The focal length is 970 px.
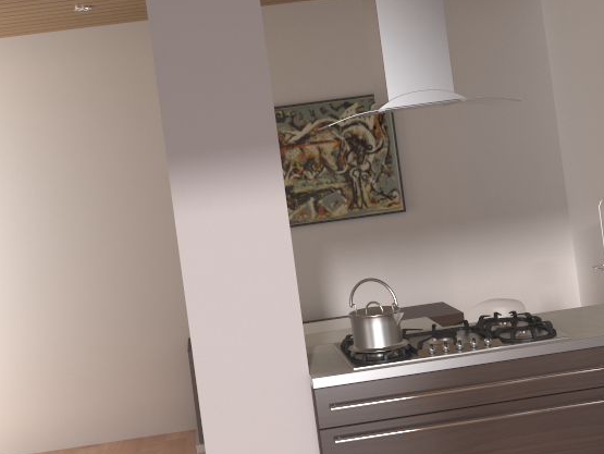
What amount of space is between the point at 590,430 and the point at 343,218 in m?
3.09

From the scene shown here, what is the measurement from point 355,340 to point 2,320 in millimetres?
3421

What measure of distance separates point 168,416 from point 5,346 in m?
1.15

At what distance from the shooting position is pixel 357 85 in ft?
21.0

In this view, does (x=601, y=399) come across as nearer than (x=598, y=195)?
Yes

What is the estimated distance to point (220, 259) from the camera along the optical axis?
134 inches

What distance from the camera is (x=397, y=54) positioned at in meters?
3.52

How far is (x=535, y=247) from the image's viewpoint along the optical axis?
21.6 feet

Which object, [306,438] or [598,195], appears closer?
[306,438]

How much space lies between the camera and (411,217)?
21.3 feet

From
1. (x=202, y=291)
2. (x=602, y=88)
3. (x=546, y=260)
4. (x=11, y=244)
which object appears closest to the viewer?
(x=202, y=291)

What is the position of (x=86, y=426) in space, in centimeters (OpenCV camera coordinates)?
(-141, 130, 632)

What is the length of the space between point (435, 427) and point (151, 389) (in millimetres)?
3289

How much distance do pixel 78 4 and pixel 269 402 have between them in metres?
2.91

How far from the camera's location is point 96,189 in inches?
246

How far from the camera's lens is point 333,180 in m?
6.39

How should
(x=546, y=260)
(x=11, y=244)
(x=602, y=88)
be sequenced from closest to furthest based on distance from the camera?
(x=602, y=88) → (x=11, y=244) → (x=546, y=260)

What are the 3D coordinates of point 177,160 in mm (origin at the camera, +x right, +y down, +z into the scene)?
(-437, -234, 3378)

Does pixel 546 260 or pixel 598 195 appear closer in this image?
pixel 598 195

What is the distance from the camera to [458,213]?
6514mm

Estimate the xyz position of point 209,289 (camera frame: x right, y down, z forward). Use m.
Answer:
(-0.33, 0.22, 3.42)

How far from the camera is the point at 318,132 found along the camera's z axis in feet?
20.9

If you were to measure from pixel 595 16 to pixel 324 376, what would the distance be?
3.33m
